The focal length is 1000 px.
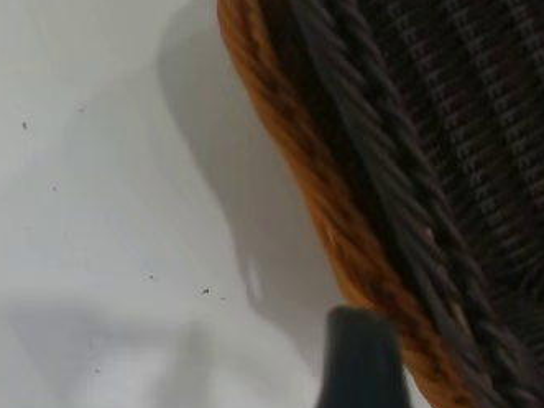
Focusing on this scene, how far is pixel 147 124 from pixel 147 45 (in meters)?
0.035

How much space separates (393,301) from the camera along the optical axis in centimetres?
33.5

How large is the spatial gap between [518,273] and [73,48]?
20.5 centimetres

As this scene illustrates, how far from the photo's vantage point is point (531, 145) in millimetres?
411

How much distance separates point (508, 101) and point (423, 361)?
13.1cm

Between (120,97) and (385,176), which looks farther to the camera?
(120,97)

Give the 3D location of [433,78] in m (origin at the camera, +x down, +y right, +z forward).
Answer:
(-0.051, 0.065, 0.409)

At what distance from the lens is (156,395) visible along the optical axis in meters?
0.406

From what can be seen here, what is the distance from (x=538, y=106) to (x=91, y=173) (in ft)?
0.606

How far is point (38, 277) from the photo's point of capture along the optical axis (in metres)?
0.403

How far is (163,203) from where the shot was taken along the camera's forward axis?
1.375ft

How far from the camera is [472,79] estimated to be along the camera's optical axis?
0.411 m

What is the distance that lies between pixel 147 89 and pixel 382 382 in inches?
13.04

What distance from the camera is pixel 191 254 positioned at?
418mm

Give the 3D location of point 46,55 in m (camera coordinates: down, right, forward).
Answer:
(-0.063, -0.095, 0.418)

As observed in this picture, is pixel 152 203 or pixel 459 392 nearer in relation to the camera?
pixel 459 392

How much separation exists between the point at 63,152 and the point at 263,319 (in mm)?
109

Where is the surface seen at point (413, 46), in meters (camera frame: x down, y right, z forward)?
(-0.064, 0.058, 0.411)

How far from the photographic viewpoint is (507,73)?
0.413 metres

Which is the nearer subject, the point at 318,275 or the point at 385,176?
the point at 385,176

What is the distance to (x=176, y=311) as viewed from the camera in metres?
0.413
